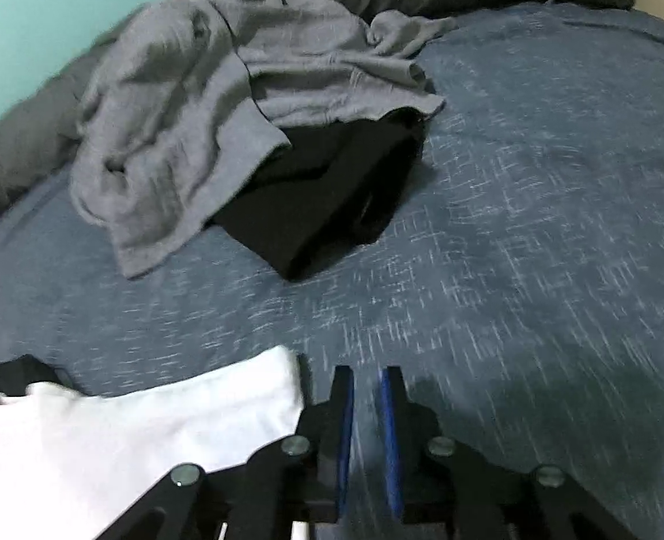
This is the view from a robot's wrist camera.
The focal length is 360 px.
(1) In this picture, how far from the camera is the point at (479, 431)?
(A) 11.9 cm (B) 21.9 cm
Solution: A
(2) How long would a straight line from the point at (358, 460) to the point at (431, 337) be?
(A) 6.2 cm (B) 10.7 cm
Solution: A
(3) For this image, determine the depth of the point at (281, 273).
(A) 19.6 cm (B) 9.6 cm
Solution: A
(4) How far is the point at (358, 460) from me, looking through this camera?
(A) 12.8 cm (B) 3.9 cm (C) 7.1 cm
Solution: A
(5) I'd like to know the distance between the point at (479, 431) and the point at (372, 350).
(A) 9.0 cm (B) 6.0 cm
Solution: B
